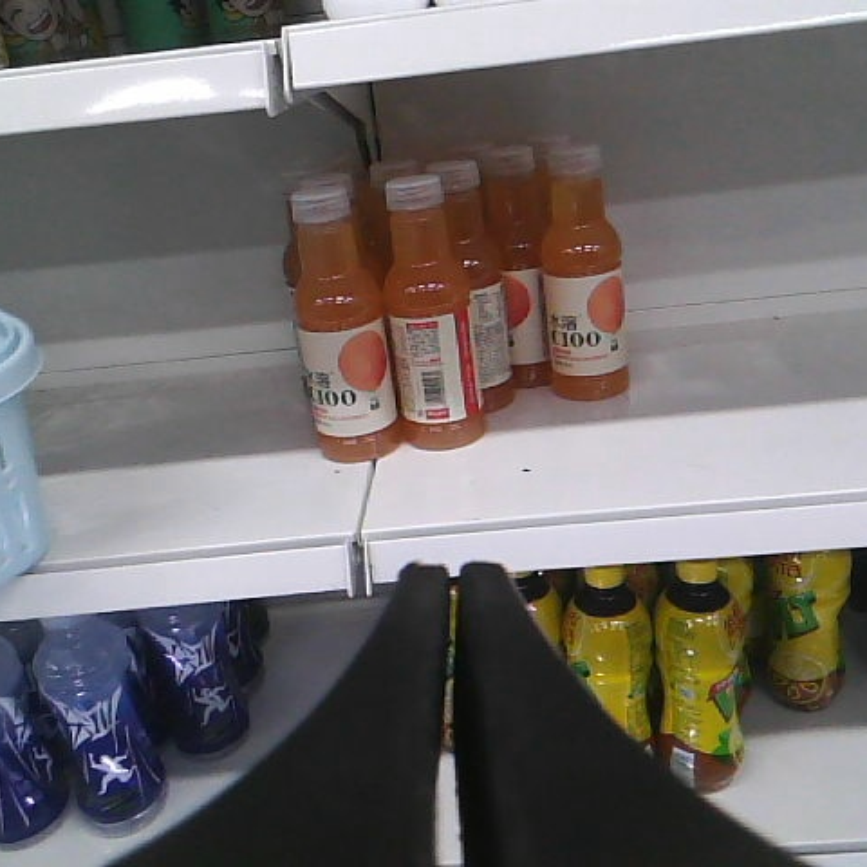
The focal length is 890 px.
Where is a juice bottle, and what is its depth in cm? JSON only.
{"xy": [582, 242], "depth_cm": 68.4}
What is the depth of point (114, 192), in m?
0.833
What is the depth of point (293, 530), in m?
0.587
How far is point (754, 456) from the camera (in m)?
0.608
